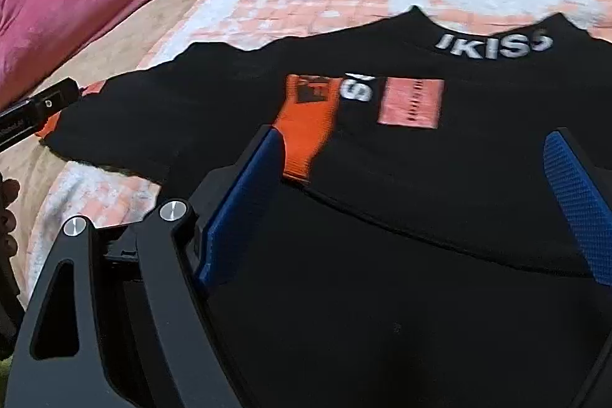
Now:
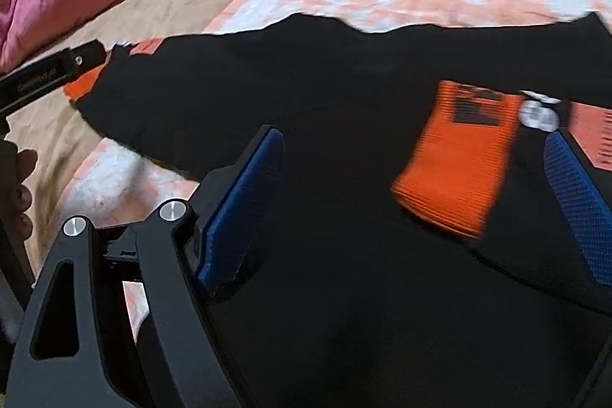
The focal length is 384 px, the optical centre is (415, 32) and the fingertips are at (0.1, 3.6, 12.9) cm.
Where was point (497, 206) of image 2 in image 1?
[320, 156]
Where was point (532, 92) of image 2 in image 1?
[353, 74]
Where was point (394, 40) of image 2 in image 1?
[264, 53]
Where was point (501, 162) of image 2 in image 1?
[327, 127]
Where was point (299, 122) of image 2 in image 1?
[205, 125]
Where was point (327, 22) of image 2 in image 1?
[216, 46]
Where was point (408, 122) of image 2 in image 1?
[268, 108]
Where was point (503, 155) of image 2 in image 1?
[328, 122]
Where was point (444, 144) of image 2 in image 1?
[291, 120]
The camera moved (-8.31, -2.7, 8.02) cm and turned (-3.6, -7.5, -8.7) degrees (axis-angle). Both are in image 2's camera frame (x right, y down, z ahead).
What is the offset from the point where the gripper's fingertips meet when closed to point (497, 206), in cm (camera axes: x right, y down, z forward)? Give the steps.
In image 1: (320, 156)
Lens distortion: too large to triangulate
Depth by eye ≈ 17.3 cm
Right of the camera ≈ 4.1 cm
Down from the camera ≈ 8.6 cm
Offset = (right, down, depth) - fingertips = (4.1, 8.6, 17.3) - (0.1, 3.6, 12.9) = (4.0, 5.0, 4.4) cm
If I closed now, would that point be between the fingertips? no
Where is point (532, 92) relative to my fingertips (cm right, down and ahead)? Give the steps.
In image 1: (353, 74)
Lens distortion: small
With the camera's turn undone = (353, 74) rotated by (3.6, 7.5, 8.7) degrees = (400, 43)
Parallax in x = 400 - 532 = -132 px
Pixels from centre = 400 - 415 = -15 px
Depth = (focal length × move right - pixels from centre × move ahead) / parallax = (384 × (-8.31) - (-15) × 8.02) / (-132) = (-3191.04 - (-120.3)) / (-132) = -3070.74 / (-132) = 23.3 cm
Right of the camera ≈ 7.4 cm
Down from the camera ≈ 3.8 cm
Offset = (right, down, depth) - fingertips = (7.4, 3.8, 23.3) - (0.1, 3.6, 12.9) = (7.3, 0.2, 10.4) cm
If I closed now, would that point be between the fingertips? no
